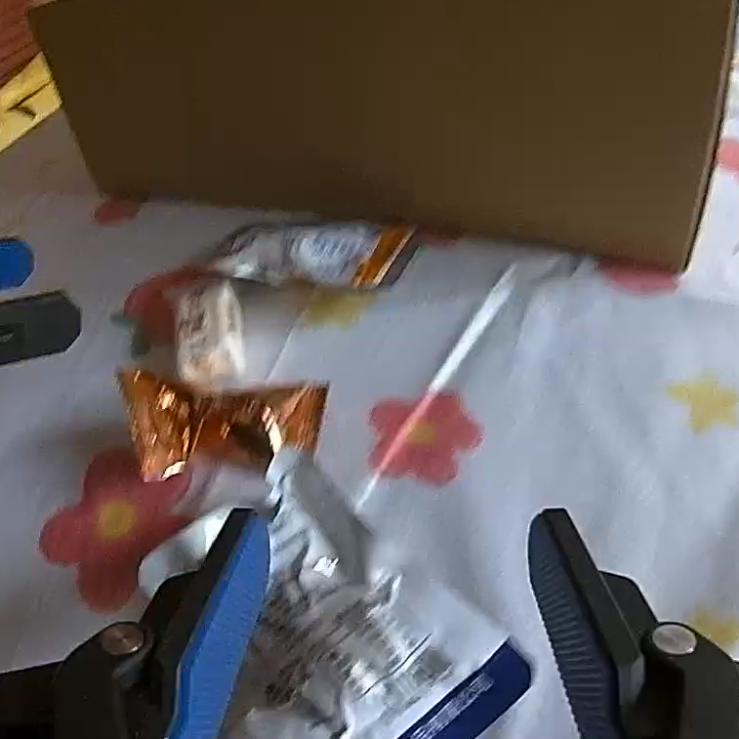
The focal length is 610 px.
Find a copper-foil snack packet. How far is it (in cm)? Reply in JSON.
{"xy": [178, 423], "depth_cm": 16.0}
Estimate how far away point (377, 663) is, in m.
0.11
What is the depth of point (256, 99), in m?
0.20
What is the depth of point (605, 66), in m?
0.15
